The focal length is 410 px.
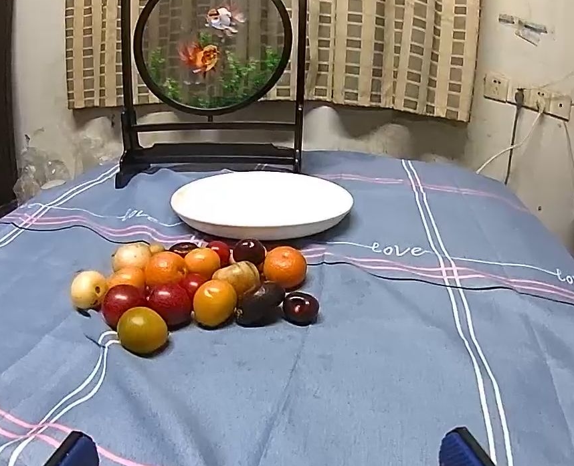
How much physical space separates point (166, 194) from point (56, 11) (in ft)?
4.42

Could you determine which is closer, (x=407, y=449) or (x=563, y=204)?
(x=407, y=449)

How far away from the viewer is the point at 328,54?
1274mm

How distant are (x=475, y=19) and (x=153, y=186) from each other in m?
1.05

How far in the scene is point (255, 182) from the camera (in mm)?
683

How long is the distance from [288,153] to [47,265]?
489 mm

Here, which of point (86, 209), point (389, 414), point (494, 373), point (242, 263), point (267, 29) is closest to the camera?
point (389, 414)

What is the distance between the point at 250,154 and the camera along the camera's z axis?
0.79 metres

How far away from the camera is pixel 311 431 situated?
0.774 feet

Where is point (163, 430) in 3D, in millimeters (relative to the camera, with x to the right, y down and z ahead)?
(-75, 116, 218)

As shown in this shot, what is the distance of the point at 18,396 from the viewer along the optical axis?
241 mm

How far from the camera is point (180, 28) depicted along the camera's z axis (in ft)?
2.31

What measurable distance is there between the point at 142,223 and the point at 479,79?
120.4 cm

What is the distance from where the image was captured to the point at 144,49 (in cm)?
72.2

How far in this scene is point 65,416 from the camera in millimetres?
224

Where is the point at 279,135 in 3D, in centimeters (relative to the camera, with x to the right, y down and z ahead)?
(-2.5, -34.2, 140.6)

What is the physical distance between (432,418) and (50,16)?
1.87 metres

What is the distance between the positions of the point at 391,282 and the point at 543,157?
3.965 feet

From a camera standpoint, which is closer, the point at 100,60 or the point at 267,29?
the point at 267,29

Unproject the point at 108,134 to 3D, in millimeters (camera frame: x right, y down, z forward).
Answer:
(-704, -425, 1519)

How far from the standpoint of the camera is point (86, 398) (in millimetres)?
249

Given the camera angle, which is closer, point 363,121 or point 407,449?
point 407,449

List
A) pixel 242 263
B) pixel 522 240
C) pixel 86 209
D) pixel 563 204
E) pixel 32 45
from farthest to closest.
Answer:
pixel 32 45 > pixel 563 204 > pixel 86 209 > pixel 522 240 > pixel 242 263
